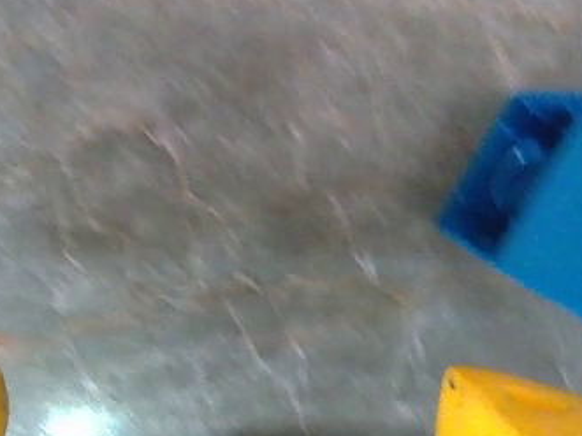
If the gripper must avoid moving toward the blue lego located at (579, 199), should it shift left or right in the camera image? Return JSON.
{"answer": "left"}

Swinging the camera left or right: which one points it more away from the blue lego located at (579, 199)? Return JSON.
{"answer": "left"}

